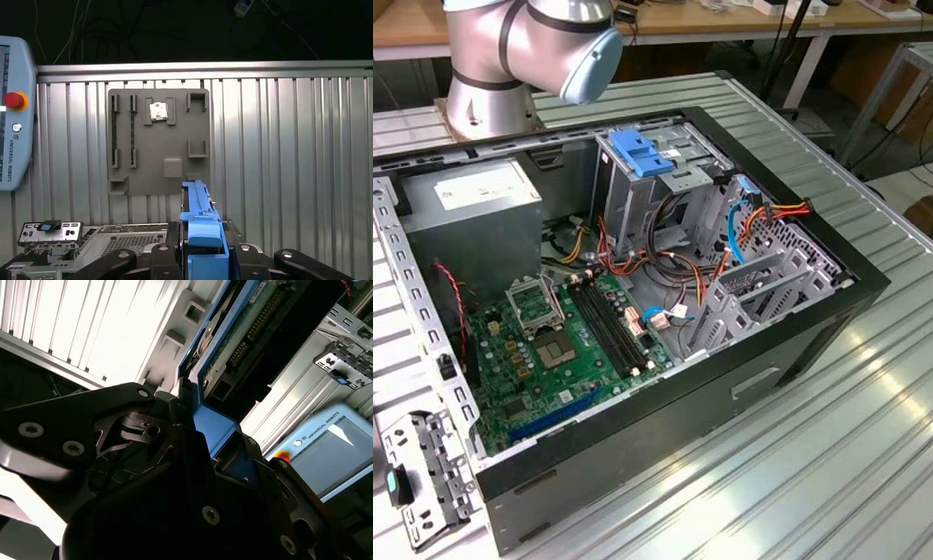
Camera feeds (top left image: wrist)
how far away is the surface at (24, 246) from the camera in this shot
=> The surface at (24, 246) sits about 0.349 m away.
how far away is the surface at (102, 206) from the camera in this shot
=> The surface at (102, 206) sits about 0.479 m away.
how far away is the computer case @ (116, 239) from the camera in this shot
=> The computer case @ (116, 239) sits about 0.401 m away.
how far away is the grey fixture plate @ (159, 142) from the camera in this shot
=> The grey fixture plate @ (159, 142) sits about 0.474 m away.
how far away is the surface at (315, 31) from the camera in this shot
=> The surface at (315, 31) sits about 1.348 m away.
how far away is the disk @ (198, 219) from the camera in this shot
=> The disk @ (198, 219) sits about 0.134 m away.
